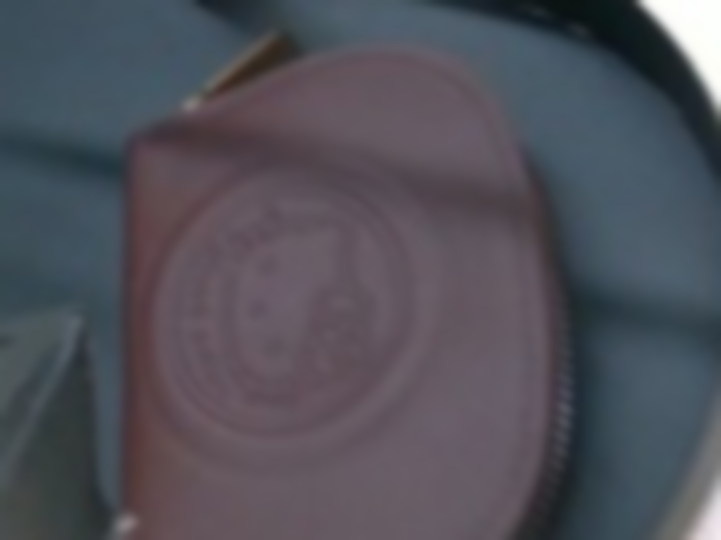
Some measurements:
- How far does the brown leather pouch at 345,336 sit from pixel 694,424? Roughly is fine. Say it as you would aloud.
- Six centimetres.
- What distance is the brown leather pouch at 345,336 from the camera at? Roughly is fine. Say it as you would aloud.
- Nineteen centimetres.
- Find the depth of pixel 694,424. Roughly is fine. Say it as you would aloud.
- Nineteen centimetres.
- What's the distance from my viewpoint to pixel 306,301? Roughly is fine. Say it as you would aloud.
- Nineteen centimetres.
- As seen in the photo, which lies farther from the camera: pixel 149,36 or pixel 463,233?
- Pixel 149,36.
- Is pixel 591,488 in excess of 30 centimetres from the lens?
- No.
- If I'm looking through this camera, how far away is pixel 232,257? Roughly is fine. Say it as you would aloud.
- Twenty centimetres.
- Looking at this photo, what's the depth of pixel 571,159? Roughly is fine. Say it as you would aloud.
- Twenty-one centimetres.
